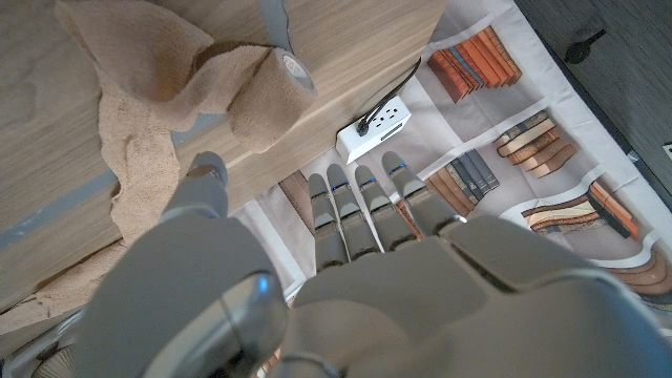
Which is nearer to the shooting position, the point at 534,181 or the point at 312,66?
the point at 312,66

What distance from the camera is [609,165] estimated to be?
1.478 feet

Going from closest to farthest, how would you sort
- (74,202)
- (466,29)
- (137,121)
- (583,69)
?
(137,121)
(74,202)
(466,29)
(583,69)

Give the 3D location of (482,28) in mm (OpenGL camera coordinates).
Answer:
(323, 325, -499)

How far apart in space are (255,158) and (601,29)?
61.81 inches

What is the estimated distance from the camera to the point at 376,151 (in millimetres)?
500

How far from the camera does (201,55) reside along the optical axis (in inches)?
6.47

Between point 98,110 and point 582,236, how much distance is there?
2.304ft

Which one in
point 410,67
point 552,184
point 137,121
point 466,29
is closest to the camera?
point 137,121

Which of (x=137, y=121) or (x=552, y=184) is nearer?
(x=137, y=121)

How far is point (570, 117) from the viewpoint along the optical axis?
0.472 m

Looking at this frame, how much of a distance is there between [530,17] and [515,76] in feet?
3.526

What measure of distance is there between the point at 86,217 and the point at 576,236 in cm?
75.2

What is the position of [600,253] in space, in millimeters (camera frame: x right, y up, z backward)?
(503, -101, -438)

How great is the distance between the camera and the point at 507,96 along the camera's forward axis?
1.549ft

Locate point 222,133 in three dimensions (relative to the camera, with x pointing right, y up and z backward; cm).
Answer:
(-11.6, 5.9, -24.9)

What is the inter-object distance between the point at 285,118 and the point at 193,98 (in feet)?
0.228

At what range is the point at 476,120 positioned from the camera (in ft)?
1.500

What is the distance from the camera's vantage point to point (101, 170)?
0.199m

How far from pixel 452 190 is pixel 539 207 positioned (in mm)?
163

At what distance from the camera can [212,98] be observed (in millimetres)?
197

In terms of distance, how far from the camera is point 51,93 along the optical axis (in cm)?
13.4

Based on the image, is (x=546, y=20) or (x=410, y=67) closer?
(x=410, y=67)
